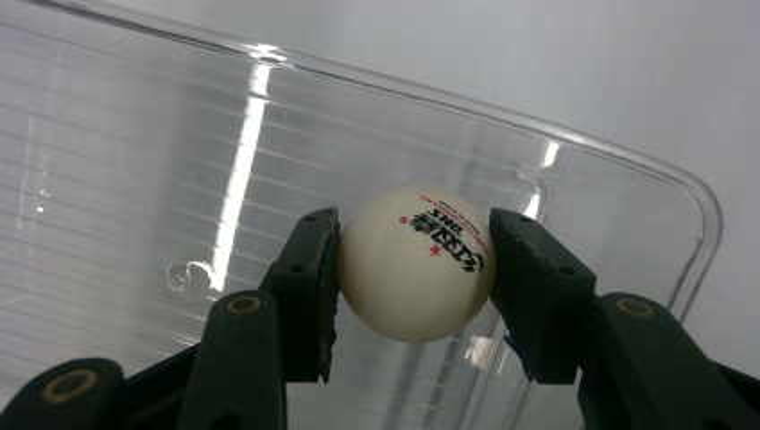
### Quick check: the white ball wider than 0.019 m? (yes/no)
Yes

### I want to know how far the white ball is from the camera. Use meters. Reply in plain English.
The white ball sits 0.072 m from the camera.

